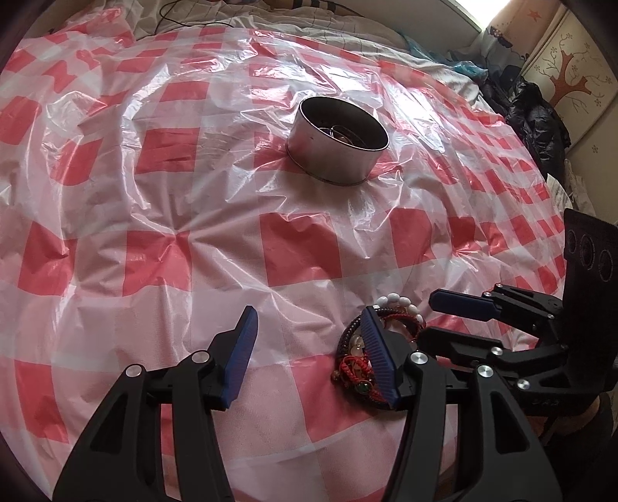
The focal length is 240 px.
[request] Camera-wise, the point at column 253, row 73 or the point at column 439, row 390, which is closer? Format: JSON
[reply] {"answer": "point at column 439, row 390"}
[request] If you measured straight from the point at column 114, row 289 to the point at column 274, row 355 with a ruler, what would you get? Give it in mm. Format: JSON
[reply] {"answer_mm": 118}
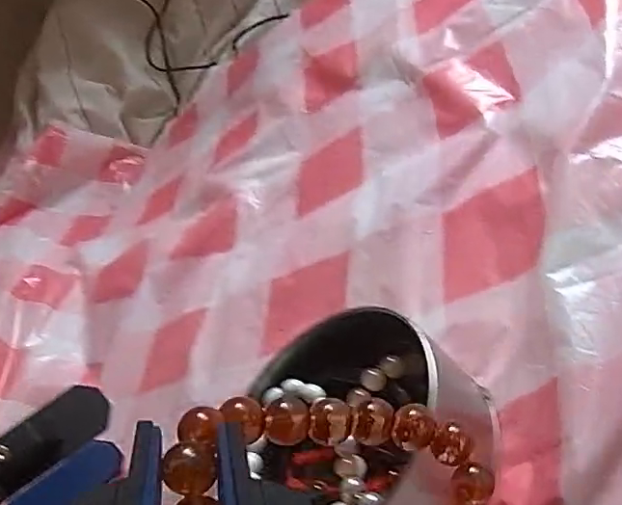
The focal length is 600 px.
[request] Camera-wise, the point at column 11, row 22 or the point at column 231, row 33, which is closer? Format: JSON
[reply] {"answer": "point at column 231, row 33"}
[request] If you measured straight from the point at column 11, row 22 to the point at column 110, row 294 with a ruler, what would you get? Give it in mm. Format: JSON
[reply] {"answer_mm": 820}
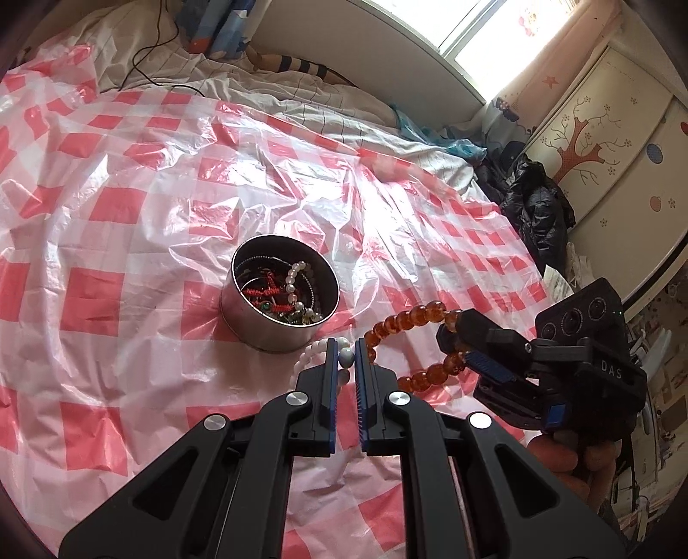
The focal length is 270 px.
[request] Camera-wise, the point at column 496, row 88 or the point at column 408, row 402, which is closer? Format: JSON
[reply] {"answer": "point at column 408, row 402"}
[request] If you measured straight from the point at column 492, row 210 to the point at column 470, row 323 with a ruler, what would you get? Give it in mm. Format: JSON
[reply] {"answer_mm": 846}
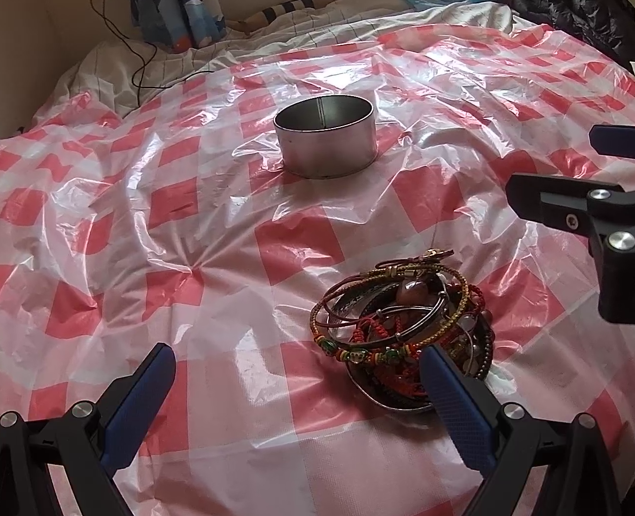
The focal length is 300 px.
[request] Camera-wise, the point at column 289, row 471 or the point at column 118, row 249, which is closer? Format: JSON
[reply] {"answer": "point at column 289, row 471"}
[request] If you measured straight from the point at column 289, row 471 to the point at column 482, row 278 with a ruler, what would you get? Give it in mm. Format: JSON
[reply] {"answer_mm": 158}
